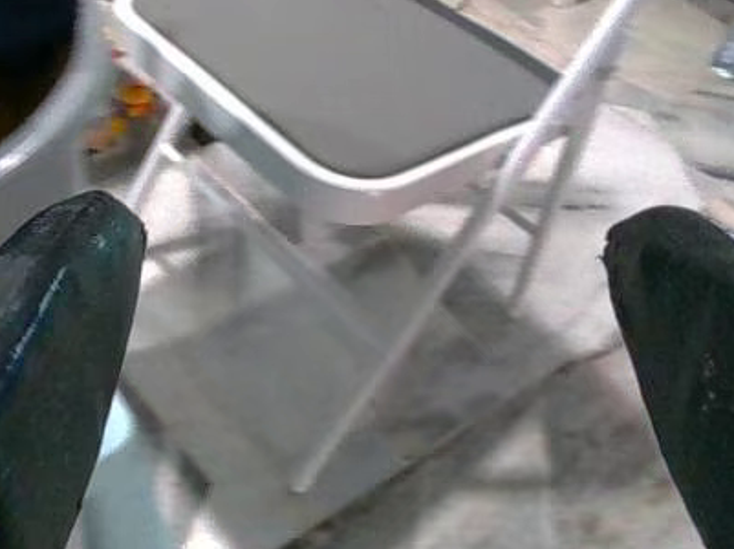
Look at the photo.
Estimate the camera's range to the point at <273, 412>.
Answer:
89.9 cm.
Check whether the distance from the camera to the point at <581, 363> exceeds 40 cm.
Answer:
Yes.
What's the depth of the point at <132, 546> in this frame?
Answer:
65.2 cm.
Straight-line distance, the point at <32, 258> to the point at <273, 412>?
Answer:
84.5 cm.
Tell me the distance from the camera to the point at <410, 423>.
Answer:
92.6 cm.
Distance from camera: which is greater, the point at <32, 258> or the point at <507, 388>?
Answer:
The point at <507, 388>.
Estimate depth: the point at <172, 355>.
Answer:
92.1 cm.
